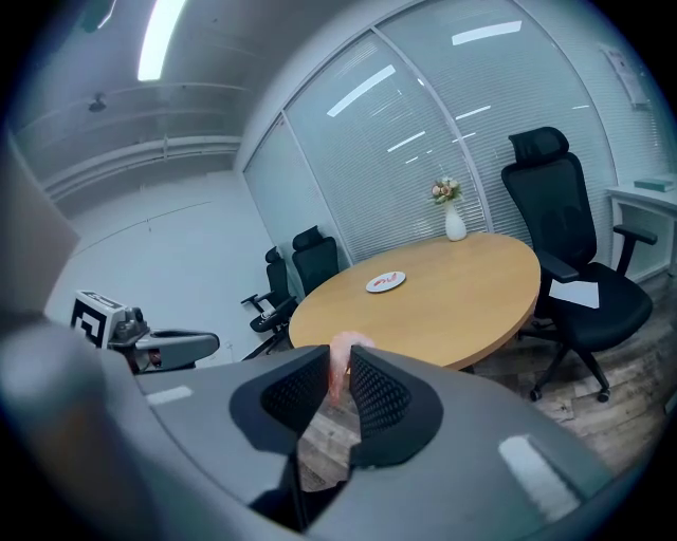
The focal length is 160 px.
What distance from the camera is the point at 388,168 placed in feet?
3.100

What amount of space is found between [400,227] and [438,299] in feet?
2.733

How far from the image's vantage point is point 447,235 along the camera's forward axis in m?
0.718

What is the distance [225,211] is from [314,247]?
1.456 meters

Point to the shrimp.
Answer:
(336, 366)

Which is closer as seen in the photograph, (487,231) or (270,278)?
(487,231)

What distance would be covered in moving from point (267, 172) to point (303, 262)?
1162 mm

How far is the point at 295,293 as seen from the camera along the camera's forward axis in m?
2.209

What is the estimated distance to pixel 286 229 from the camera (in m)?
1.792

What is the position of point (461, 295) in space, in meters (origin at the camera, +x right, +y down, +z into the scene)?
(0.291, 0.065, 0.327)

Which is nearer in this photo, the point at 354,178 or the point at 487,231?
the point at 487,231

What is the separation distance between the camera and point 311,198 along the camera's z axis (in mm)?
1400

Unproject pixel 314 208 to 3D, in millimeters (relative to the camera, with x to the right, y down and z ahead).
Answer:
(-240, -558, 1432)

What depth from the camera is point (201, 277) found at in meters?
1.566

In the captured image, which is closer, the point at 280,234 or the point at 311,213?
the point at 311,213

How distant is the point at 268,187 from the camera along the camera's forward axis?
66.74 inches

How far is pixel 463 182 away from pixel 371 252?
82.2cm

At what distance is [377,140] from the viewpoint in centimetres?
89.1
